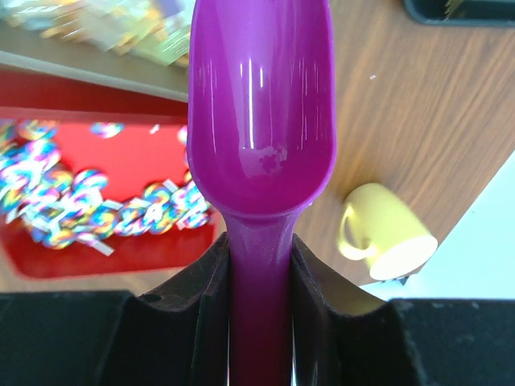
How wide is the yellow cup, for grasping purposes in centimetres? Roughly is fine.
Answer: 12 cm
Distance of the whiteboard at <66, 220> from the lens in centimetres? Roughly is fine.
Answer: Whiteboard not found
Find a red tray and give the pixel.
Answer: <88, 153>
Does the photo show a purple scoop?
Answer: Yes
